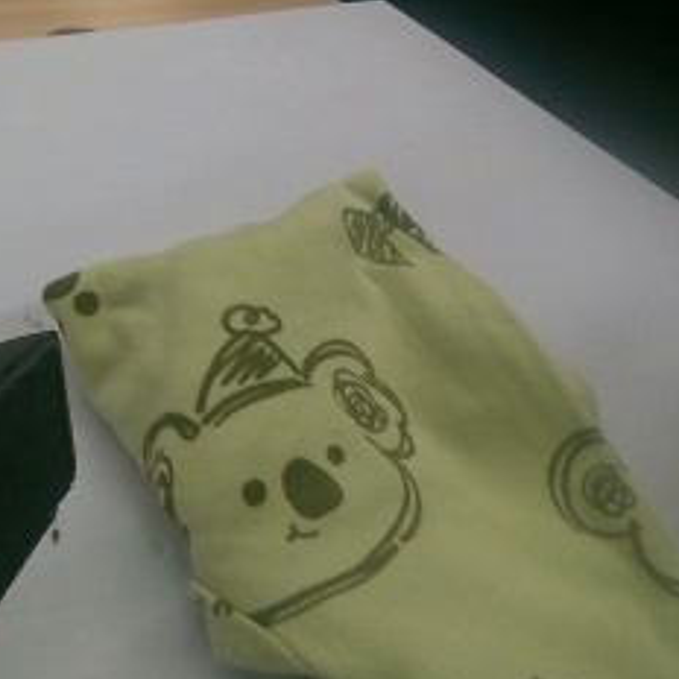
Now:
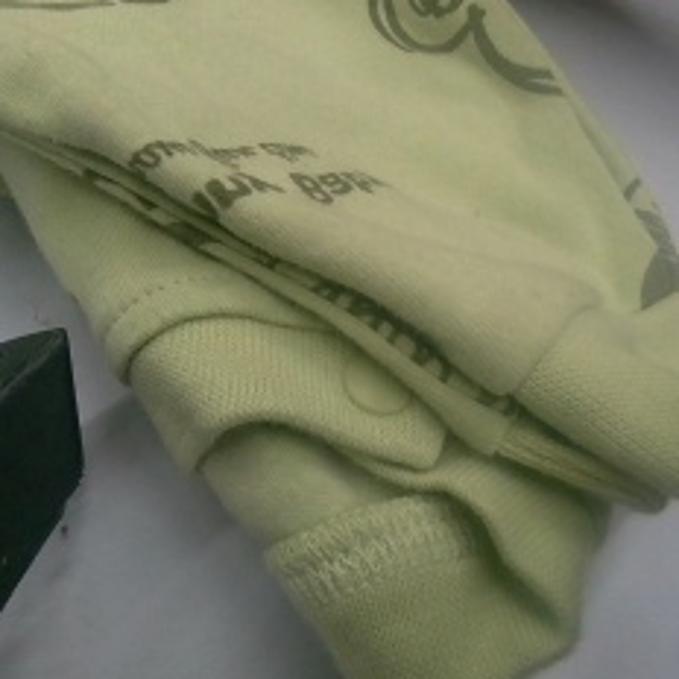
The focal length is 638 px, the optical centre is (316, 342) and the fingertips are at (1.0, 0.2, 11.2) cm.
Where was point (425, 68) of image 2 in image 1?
[591, 552]
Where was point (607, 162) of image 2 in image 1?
out of view
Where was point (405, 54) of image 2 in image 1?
[575, 533]
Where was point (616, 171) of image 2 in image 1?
out of view
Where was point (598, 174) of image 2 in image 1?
out of view
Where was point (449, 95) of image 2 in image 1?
[610, 584]
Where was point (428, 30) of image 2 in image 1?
[596, 520]
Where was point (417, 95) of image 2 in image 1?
[586, 580]
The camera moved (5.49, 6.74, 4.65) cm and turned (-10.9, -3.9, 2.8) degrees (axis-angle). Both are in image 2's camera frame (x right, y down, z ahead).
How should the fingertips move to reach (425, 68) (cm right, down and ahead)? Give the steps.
In image 1: (591, 552)
Lens distortion: small
With the camera's turn undone = (591, 552) rotated by (10.9, 3.9, -2.8) degrees = (638, 414)
Shift in y = 414 - 68 = 346 px
Pixels from centre = 414 - 342 = 72 px
Depth = (focal length × move down - pixels from centre × move ahead) / shift = (638 × 6.74 - 72 × 4.65) / 346 = (4300.12 - 334.8) / 346 = 3965.32 / 346 = 11.5 cm
Right of the camera = (x - centre x) × depth / focal length = (425 - 316) × 11.5 / 638 = 2.0 cm
Down from the camera = (y - centre y) × depth / focal length = (68 - 342) × 11.5 / 638 = -4.9 cm
From the fingertips = (right, down, depth) - fingertips = (2.0, -4.9, 11.5) - (1.0, 0.2, 11.2) = (1.0, -5.1, 0.3) cm
Between the fingers? no
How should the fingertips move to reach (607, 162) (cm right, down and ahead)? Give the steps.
In image 1: out of view, so can't triangulate
Estimated depth ≈ 10.7 cm
Right of the camera = (x - centre x) × depth / focal length = (607 - 316) × 10.7 / 638 = 4.9 cm
Down from the camera = (y - centre y) × depth / focal length = (162 - 342) × 10.7 / 638 = -3.0 cm
From the fingertips = (right, down, depth) - fingertips = (4.9, -3.0, 10.7) - (1.0, 0.2, 11.2) = (3.9, -3.2, -0.5) cm
Between the fingers? no
